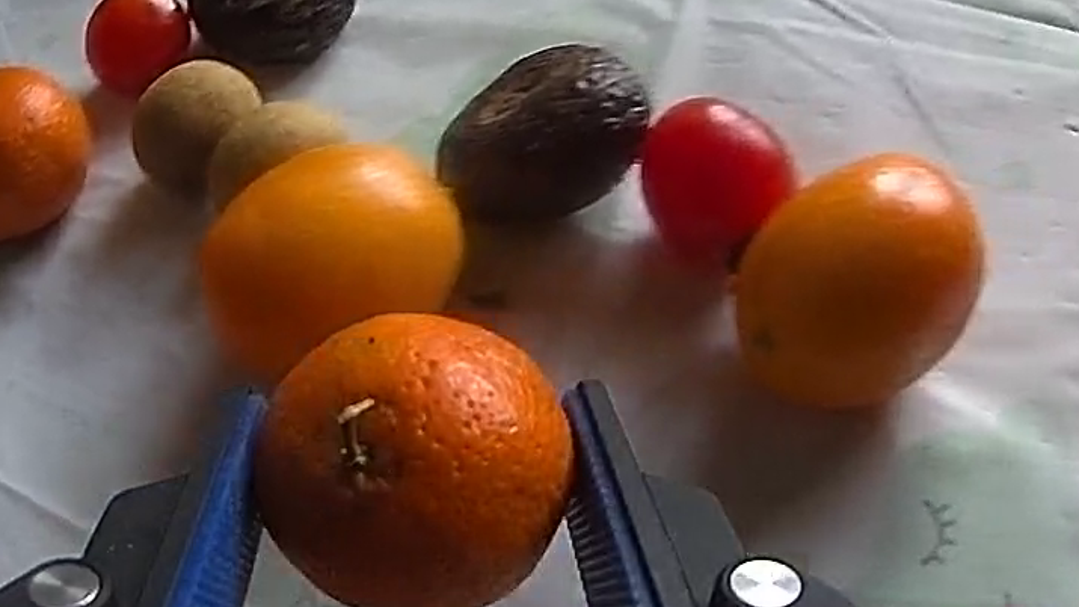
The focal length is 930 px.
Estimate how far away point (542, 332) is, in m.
0.156
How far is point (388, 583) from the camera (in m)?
0.097
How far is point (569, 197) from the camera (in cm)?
15.9
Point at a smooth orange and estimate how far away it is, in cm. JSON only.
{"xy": [343, 234], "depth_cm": 14.0}
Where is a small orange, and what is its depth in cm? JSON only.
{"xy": [418, 446], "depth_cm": 9.6}
